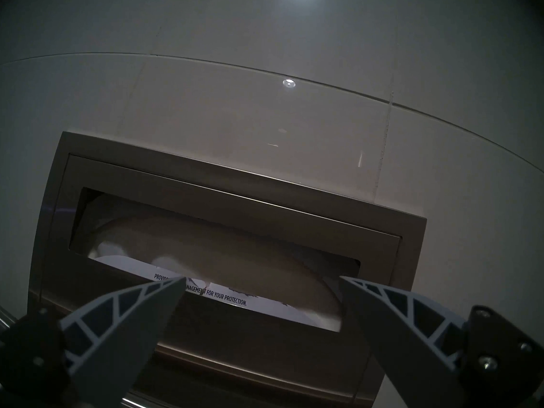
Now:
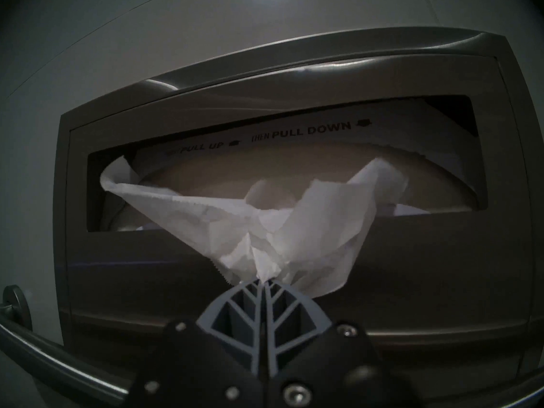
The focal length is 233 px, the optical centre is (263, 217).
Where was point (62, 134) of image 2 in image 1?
[62, 152]
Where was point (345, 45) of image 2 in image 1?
[297, 198]
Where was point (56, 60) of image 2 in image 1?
[69, 59]
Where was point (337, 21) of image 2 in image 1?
[303, 170]
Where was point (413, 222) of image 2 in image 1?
[293, 325]
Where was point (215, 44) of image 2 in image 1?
[212, 145]
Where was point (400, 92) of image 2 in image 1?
[316, 245]
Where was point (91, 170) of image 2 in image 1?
[81, 199]
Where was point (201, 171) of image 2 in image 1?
[172, 228]
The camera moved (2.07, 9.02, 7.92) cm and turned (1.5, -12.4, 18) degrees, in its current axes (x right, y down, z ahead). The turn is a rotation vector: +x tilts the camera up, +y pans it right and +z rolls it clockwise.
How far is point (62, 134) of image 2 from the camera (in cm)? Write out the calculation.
Same point in image 1: (62, 152)
Lens distortion: too large to triangulate
Estimated depth ≈ 22.2 cm
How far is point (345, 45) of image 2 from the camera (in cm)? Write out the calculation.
Same point in image 1: (297, 198)
Lens distortion: too large to triangulate
Estimated depth ≈ 14.9 cm
